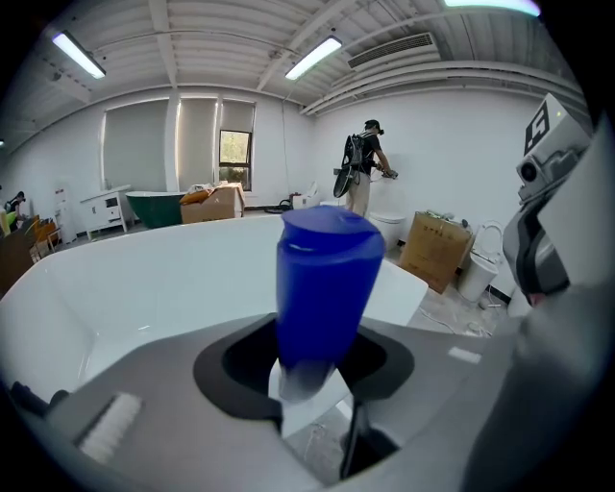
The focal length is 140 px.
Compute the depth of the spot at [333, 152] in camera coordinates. That's 305.5 cm.
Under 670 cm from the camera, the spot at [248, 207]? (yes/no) yes
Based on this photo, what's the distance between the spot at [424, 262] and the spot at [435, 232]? Approximately 33.4 cm.
